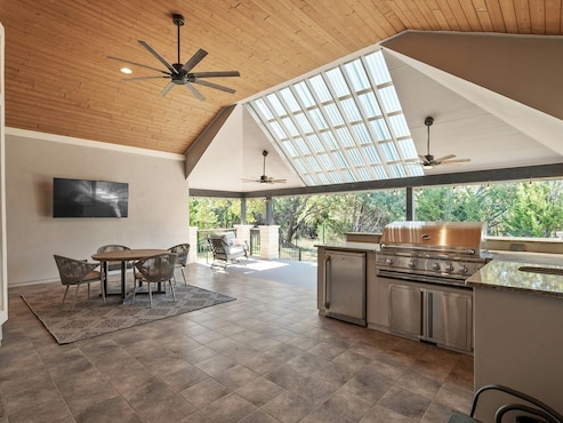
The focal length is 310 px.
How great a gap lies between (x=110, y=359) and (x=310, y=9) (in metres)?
4.42

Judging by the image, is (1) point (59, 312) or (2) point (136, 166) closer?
(1) point (59, 312)

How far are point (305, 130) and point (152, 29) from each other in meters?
5.12

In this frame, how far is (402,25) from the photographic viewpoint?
392 centimetres

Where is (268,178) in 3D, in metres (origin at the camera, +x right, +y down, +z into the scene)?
(-0.35, -0.96, 9.09)

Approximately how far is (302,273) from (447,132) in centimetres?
463

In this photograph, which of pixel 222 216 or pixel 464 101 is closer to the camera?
pixel 464 101

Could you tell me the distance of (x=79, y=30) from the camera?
14.2ft

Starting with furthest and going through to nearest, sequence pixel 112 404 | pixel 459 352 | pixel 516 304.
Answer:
pixel 459 352, pixel 112 404, pixel 516 304

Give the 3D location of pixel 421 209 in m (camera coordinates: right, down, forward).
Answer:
(7.47, -0.08, 15.95)

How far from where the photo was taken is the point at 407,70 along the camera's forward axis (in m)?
5.62

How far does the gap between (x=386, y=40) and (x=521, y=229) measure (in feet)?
44.3

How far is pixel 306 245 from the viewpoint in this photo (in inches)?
697

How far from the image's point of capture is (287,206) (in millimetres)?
17911

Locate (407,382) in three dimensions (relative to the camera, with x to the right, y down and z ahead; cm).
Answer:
(104, 140, 245)

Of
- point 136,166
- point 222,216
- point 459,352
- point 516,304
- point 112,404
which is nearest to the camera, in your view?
point 516,304

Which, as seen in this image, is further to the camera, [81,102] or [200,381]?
[81,102]

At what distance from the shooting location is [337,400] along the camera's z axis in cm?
222

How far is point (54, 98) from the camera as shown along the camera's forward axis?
18.9 ft

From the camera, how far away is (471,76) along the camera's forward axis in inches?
140

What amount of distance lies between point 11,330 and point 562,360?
5106 mm

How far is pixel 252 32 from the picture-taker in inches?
173

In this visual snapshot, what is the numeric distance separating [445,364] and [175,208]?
7.38m
